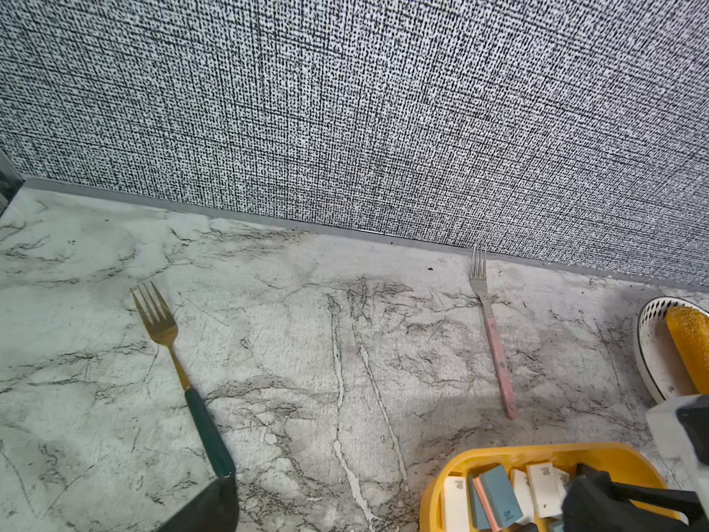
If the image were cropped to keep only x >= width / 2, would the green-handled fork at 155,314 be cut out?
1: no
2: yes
2
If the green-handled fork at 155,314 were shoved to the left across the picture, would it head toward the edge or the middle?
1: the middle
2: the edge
2
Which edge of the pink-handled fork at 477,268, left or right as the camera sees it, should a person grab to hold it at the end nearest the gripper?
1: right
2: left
2
